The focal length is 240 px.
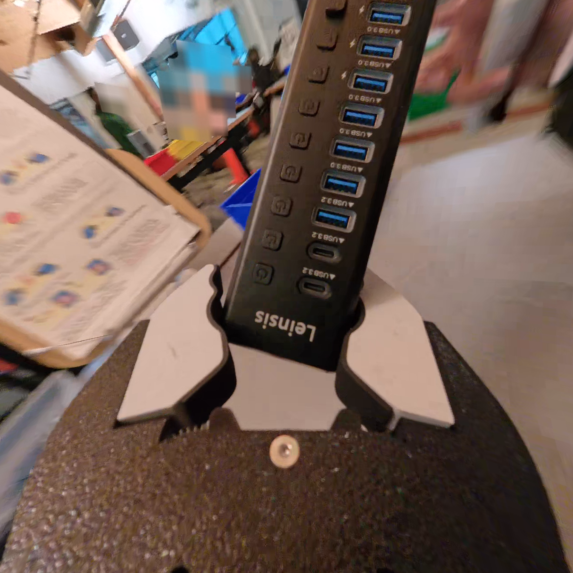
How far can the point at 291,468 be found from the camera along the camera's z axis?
0.05 m

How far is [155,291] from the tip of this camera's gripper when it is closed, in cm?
34.5

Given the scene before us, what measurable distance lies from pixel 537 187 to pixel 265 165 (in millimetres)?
419

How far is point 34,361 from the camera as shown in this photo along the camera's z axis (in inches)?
25.19

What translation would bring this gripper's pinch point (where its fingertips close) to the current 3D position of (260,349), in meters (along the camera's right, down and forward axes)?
(-0.010, 0.035, -0.051)

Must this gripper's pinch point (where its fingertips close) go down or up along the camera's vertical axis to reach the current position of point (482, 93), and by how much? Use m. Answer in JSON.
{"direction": "up", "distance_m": 0.127}

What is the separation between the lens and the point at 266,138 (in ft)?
15.43

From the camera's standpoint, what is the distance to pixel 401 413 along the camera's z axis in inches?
2.36

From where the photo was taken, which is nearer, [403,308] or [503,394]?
[403,308]

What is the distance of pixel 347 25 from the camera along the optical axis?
93mm

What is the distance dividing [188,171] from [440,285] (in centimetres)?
192.0

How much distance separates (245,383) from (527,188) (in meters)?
0.47

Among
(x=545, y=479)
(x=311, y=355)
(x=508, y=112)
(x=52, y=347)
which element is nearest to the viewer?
(x=311, y=355)

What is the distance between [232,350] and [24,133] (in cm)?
47.7

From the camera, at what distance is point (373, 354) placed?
7.5 centimetres

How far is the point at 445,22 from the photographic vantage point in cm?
16.8

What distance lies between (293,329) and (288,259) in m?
0.03

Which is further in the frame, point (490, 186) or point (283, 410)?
point (490, 186)

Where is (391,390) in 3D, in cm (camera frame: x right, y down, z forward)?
(2.8, 2.8, 6.5)

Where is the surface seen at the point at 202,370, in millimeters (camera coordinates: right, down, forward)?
(-24, 24, 69)

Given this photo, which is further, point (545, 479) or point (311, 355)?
point (545, 479)

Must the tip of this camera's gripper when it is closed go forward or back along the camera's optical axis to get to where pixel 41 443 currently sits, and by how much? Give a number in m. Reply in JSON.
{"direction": "forward", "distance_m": 0.223}

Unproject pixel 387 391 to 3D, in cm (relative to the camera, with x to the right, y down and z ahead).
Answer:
(2.7, 2.8, 6.4)

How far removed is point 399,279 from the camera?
12.66 inches

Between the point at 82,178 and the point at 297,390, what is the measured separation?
1.575 ft

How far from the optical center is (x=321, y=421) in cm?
25.1

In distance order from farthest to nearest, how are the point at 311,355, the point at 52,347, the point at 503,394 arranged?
the point at 52,347, the point at 503,394, the point at 311,355
